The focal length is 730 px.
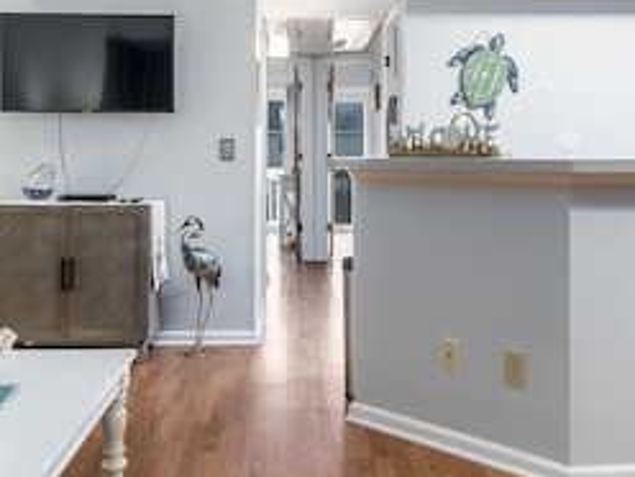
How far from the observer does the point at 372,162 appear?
2.86 m

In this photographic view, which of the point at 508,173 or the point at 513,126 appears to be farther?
the point at 513,126

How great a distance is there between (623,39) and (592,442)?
3.14 meters

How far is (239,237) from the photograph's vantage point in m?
4.52

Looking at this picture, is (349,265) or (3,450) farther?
(349,265)

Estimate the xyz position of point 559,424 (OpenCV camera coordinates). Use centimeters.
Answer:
(81, 61, 250)

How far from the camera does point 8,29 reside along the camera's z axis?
421cm

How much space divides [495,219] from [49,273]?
2.58 metres

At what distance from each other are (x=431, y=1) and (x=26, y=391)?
3.63m

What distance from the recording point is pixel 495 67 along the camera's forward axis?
4712 mm

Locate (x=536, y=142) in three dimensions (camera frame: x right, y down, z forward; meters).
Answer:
(1.45, -0.65, 4.74)

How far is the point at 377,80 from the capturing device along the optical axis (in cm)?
689

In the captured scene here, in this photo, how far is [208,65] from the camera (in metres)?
4.40

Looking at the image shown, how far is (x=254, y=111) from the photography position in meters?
4.52

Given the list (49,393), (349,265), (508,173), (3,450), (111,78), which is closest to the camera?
(3,450)

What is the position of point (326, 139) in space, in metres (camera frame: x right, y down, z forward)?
(0.11, -1.16, 8.33)

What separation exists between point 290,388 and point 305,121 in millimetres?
5173

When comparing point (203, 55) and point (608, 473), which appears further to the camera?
point (203, 55)

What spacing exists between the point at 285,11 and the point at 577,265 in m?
3.47

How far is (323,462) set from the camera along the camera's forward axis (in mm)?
2712

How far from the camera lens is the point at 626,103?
471 cm

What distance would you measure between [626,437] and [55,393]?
1.82 m

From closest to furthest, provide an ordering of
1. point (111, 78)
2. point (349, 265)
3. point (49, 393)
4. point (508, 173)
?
point (49, 393)
point (508, 173)
point (349, 265)
point (111, 78)
